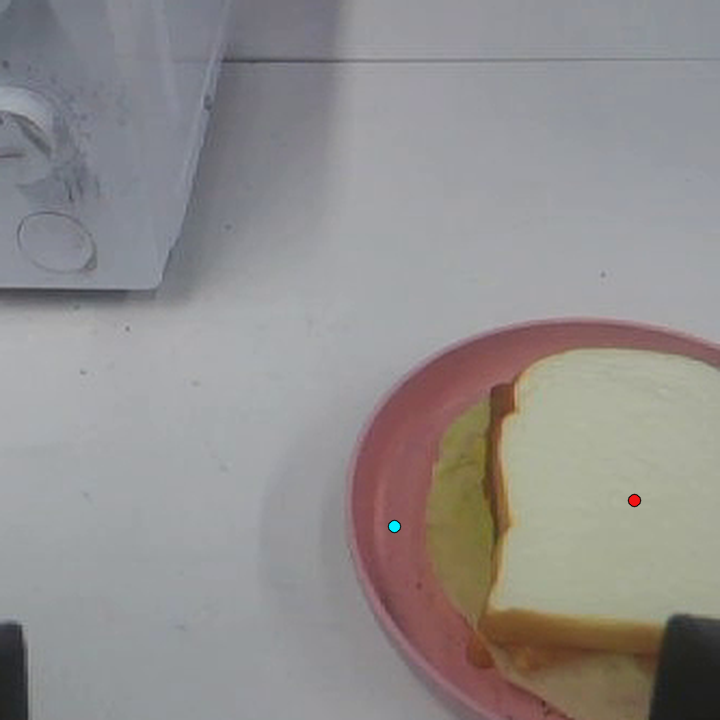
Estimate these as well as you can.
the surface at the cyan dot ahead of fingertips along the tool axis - 0.294 m
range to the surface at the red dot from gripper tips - 0.295 m
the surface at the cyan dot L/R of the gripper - right
